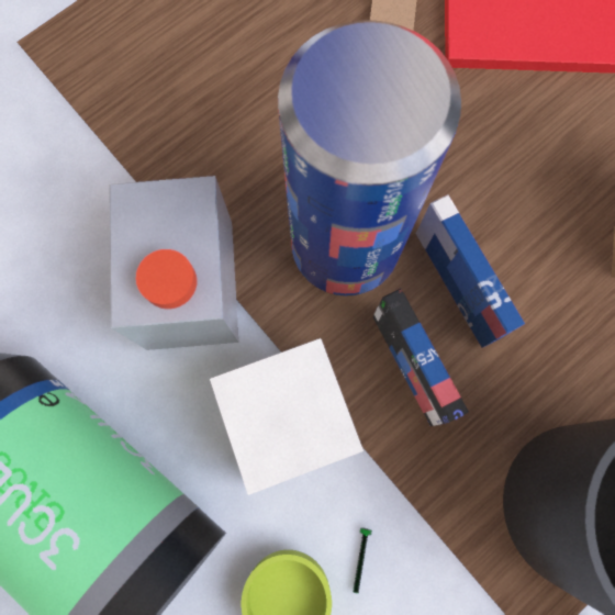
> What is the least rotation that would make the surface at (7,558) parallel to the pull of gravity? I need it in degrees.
61 degrees
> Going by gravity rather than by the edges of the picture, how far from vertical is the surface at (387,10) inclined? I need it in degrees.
90 degrees
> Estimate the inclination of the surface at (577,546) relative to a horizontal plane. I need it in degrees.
90 degrees
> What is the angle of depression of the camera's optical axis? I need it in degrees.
77 degrees
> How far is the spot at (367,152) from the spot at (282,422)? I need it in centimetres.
11.4 centimeters
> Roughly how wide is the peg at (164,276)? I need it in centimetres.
2.2 centimeters
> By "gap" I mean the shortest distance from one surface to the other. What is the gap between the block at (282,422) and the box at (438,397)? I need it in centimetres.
3.2 centimeters
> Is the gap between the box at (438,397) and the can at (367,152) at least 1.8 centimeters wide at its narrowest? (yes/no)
no
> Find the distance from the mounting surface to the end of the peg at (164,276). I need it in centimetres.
0.9 centimeters
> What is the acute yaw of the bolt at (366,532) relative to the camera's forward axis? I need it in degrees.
13 degrees
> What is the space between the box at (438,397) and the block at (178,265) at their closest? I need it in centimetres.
6.5 centimeters
